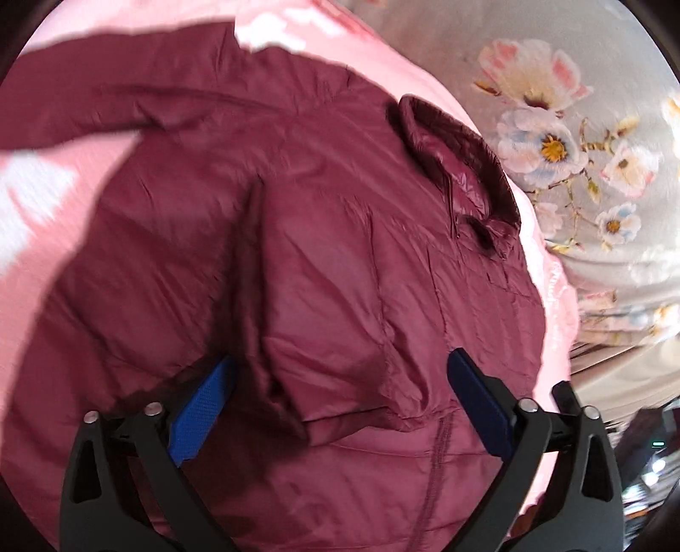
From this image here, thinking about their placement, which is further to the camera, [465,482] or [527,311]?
[527,311]

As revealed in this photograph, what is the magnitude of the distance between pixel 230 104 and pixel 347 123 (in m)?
0.107

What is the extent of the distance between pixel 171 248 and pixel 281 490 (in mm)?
125

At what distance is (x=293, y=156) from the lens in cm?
16.3

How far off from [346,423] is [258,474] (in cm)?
4.9

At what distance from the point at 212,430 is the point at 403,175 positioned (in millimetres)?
244

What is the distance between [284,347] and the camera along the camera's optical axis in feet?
0.306

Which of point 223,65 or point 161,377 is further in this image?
point 223,65

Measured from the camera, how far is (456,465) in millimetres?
154

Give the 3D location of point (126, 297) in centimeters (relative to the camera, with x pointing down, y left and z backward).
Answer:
(1.0, 9.2, -8.5)

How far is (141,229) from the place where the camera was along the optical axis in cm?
9.7

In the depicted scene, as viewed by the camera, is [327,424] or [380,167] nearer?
[327,424]

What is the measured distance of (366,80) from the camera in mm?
248

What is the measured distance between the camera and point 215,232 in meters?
0.119

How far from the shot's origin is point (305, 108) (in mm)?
184

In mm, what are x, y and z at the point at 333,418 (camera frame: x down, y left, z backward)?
(56, 2, -92)

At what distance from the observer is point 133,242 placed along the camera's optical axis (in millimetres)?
93
